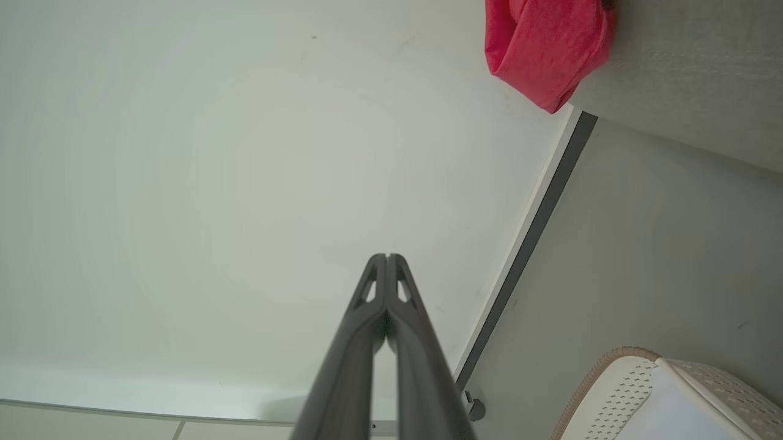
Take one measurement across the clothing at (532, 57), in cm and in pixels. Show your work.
Actual size: about 8.0 cm
Endpoints: (486, 57), (608, 57)
Size in the image = 608 - 486 = 122 px
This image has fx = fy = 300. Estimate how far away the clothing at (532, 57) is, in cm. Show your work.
Depth = focal length * actual size / size in the image = 300 * 8.0 / 122 = 19.7 cm
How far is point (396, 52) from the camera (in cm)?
53.6
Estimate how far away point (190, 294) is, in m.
0.783
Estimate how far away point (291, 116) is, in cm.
58.0
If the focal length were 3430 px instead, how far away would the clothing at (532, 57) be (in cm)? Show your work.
Depth = focal length * actual size / size in the image = 3430 * 8.0 / 122 = 224.9 cm
